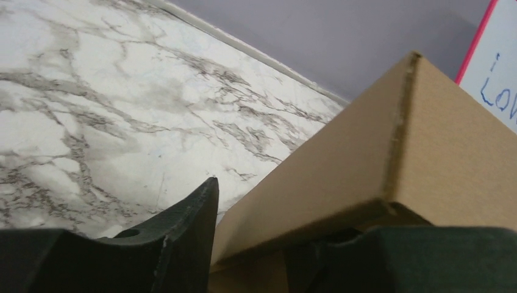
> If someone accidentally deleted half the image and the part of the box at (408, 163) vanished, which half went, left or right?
Right
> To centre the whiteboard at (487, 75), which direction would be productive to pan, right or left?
Right
